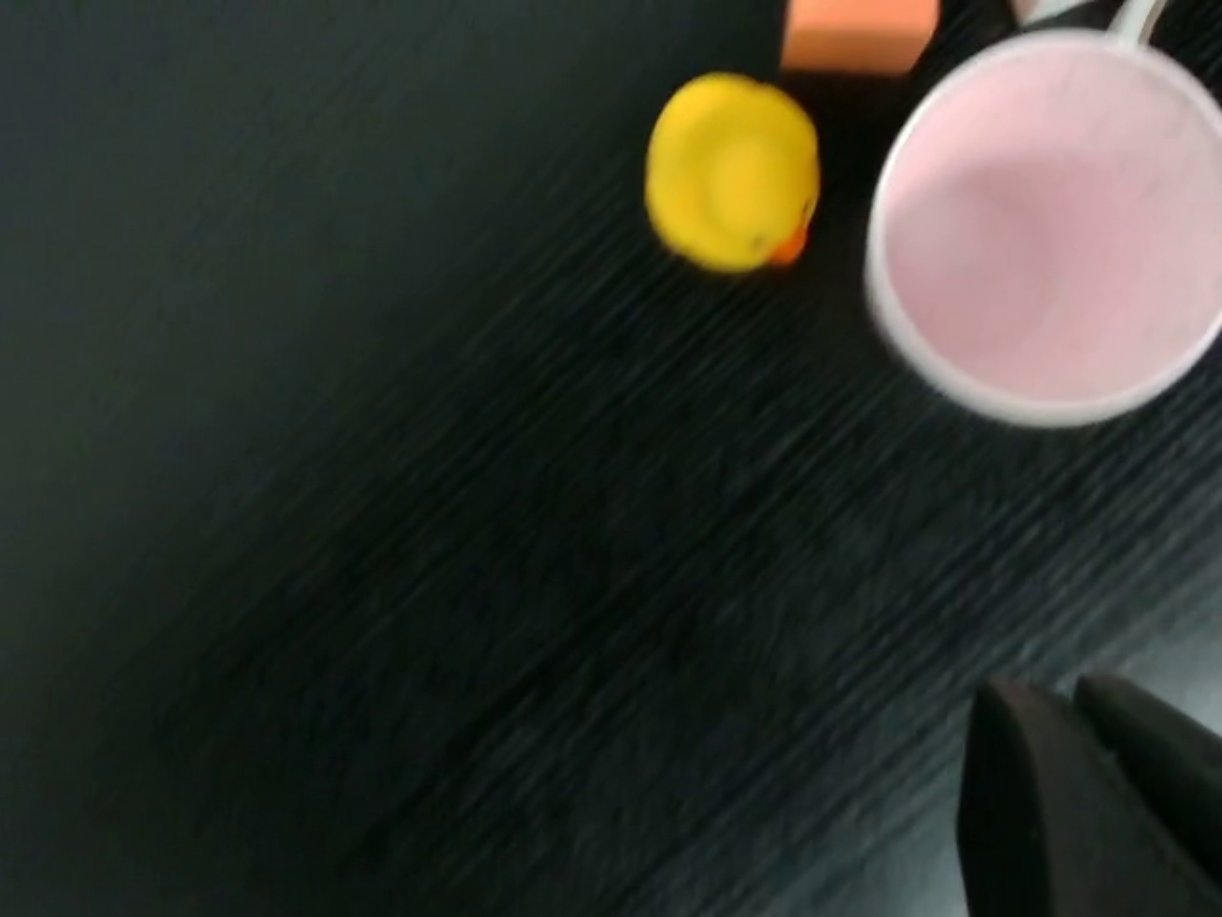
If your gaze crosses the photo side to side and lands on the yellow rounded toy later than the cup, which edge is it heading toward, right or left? left
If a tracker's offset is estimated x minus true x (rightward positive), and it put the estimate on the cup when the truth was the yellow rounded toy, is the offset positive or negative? positive
